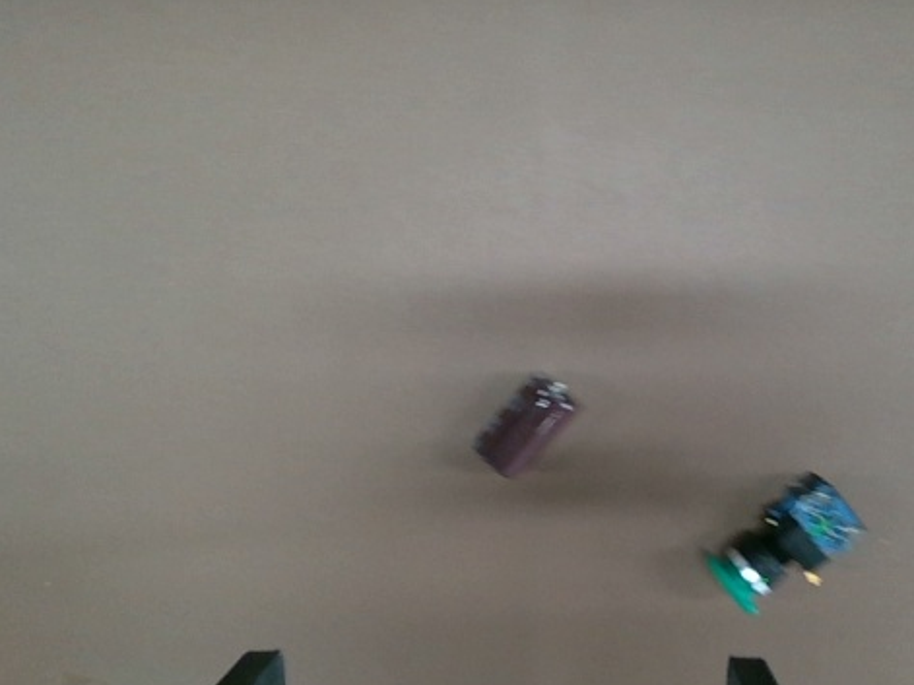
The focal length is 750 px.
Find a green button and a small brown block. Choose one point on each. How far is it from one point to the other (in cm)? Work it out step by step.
Green button: at (786, 546), depth ~ 39.3 cm
Small brown block: at (524, 425), depth ~ 38.5 cm
Gap across the image ~ 15.1 cm
Depth gap = 39.3 - 38.5 = 0.8 cm
Straight-line distance = sqrt(gap across the image**2 + depth gap**2) = sqrt(15.1**2 + 0.8**2) = 15.1 cm
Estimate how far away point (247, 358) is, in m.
0.406
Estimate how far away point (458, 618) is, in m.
0.433
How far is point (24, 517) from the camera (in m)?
0.429
